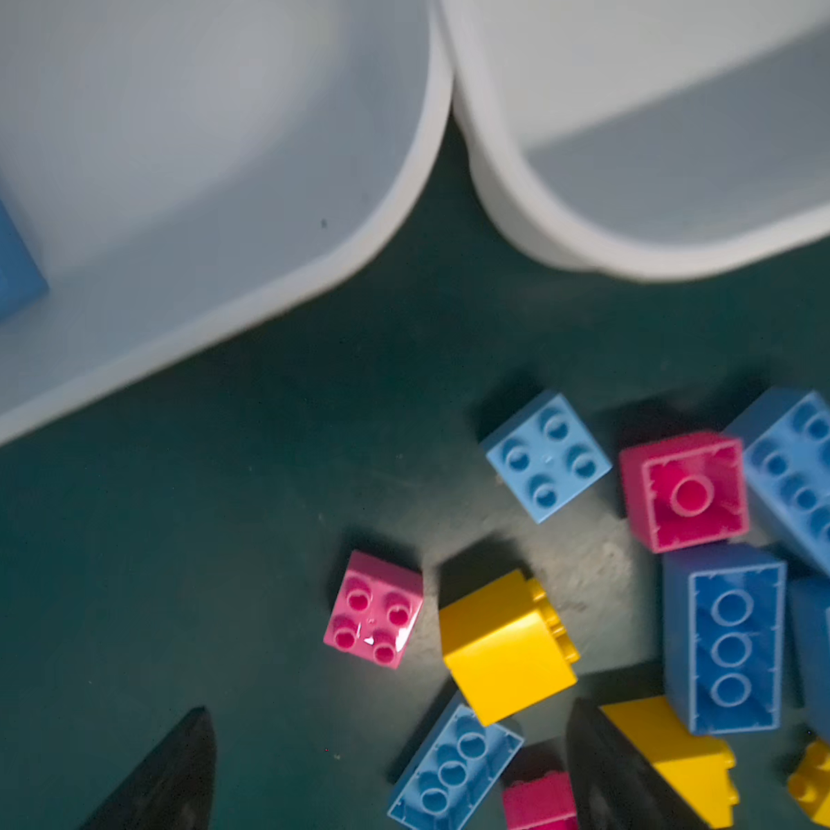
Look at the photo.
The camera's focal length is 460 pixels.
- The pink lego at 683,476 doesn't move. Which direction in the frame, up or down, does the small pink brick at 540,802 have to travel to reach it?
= up
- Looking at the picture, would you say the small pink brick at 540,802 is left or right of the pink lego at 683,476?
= left
